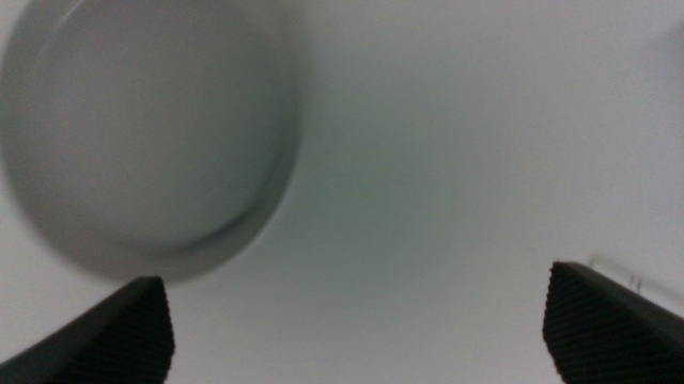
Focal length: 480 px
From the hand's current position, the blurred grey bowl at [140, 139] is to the left.
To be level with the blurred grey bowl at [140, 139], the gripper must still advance 188 millimetres.
